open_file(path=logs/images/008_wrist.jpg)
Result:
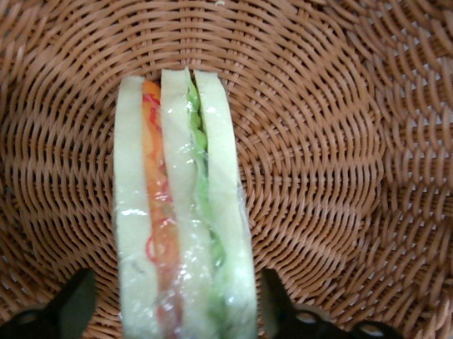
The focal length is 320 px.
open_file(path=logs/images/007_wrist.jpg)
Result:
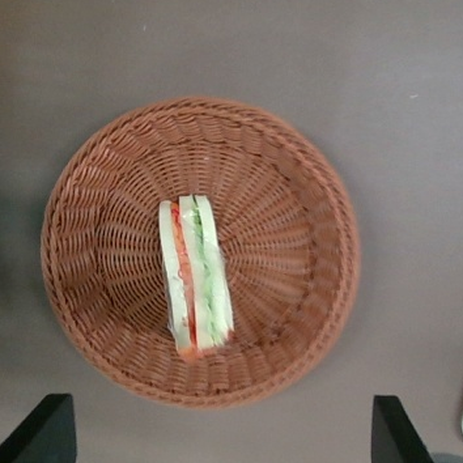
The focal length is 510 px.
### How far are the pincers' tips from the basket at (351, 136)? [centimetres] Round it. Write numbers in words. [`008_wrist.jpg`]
Twelve centimetres.

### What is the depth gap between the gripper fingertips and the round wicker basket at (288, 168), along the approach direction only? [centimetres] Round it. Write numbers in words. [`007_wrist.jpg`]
Thirty-three centimetres.

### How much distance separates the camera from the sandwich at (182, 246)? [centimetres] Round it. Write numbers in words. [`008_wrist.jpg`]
Twelve centimetres.

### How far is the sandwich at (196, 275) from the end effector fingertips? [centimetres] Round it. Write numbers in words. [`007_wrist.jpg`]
Twenty-nine centimetres.

